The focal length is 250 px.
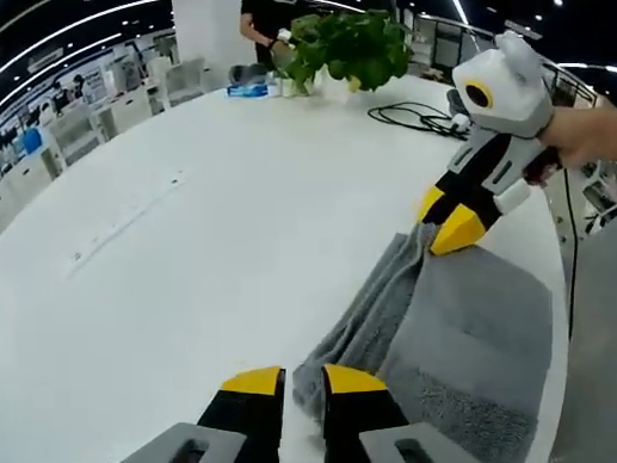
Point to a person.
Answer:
[269, 8]

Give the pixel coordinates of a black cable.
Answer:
(411, 117)

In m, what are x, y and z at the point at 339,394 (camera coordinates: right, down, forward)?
(0.011, 0.057, 0.076)

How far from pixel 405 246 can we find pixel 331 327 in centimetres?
9.2

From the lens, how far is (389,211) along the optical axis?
299mm

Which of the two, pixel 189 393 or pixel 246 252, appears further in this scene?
pixel 246 252

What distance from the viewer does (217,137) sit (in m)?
0.490

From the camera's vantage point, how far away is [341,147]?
16.97 inches

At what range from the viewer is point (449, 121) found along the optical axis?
0.606 m

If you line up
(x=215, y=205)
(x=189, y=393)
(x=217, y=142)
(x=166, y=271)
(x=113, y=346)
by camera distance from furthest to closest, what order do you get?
(x=217, y=142), (x=215, y=205), (x=166, y=271), (x=113, y=346), (x=189, y=393)

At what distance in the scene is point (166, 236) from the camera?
274mm

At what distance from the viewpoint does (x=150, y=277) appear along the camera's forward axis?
0.231 meters

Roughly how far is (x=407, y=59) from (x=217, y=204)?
1.995 ft

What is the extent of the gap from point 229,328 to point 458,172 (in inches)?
9.68

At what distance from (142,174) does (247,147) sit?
21.3 centimetres

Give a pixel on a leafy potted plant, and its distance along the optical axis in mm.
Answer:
(352, 44), 499 mm

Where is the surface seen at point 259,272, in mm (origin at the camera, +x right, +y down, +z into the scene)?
(-47, 39, 235)

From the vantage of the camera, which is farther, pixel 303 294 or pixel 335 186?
pixel 335 186

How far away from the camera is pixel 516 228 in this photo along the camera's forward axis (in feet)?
0.927

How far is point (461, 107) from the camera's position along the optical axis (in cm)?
60.0
